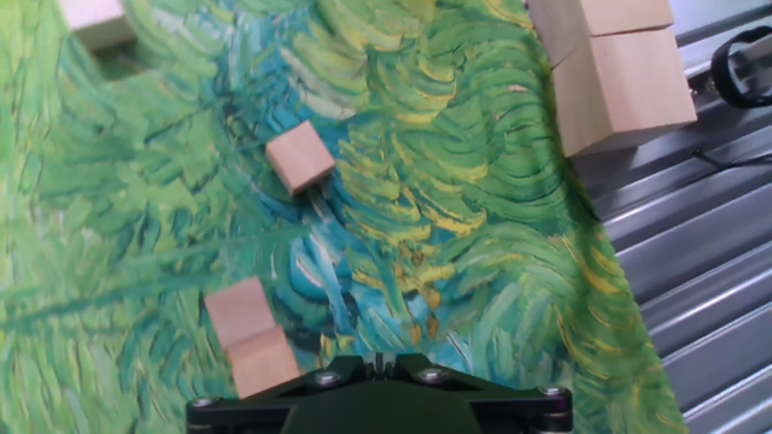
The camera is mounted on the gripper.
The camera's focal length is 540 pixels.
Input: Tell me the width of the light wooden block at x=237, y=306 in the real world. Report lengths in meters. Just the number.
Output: 0.030
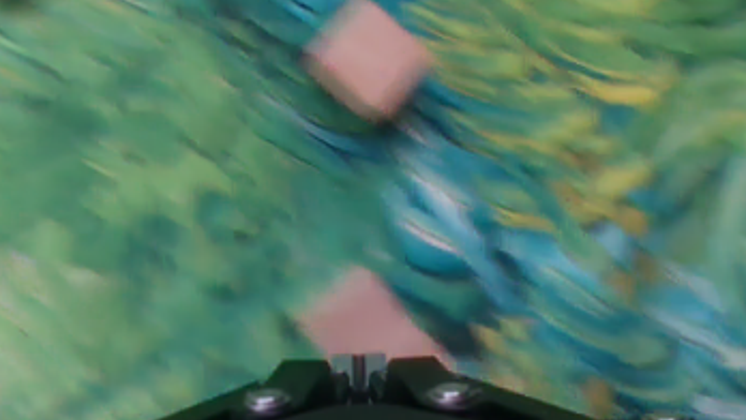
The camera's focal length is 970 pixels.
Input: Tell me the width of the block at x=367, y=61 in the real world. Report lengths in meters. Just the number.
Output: 0.033
